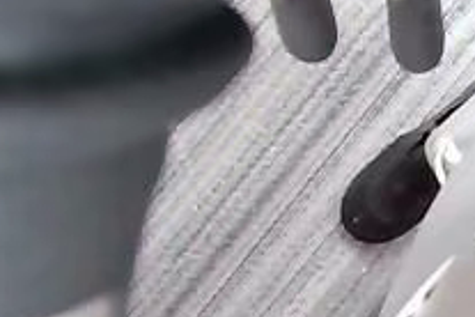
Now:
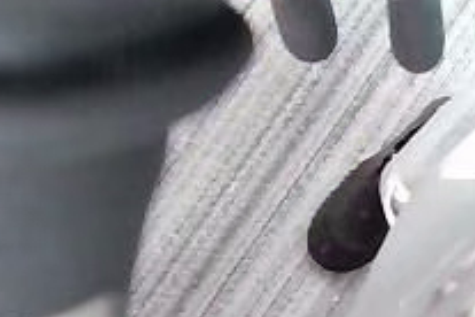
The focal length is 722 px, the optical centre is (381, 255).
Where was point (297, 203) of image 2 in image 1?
[332, 171]
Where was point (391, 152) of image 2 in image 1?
[430, 127]
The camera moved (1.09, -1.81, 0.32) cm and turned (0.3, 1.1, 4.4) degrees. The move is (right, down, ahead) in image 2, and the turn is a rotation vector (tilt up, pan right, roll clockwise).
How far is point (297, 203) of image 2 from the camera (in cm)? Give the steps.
Match in image 1: (332, 171)
Lens distortion: small
With the camera's turn undone = (332, 171) rotated by (-0.3, -1.1, -4.4) degrees = (312, 179)
Disparity in y = 179 - 203 = -24 px
Pixels from centre = 179 - 255 = -76 px
Depth = (focal length · move down - pixels from centre · move ahead) / disparity = (722 · (-1.81) - (-76) · 0.32) / (-24) = (-1306.82 - (-24.32)) / (-24) = -1282.5 / (-24) = 53.4 cm
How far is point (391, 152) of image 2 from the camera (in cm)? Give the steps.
Match in image 1: (430, 127)
Lens distortion: small
With the camera's turn undone = (430, 127) rotated by (-0.3, -1.1, -4.4) degrees = (406, 128)
Disparity in y = 128 - 152 = -24 px
Pixels from centre = 128 - 255 = -127 px
Depth = (focal length · move down - pixels from centre · move ahead) / disparity = (722 · (-1.81) - (-127) · 0.32) / (-24) = (-1306.82 - (-40.64)) / (-24) = -1266.18 / (-24) = 52.8 cm
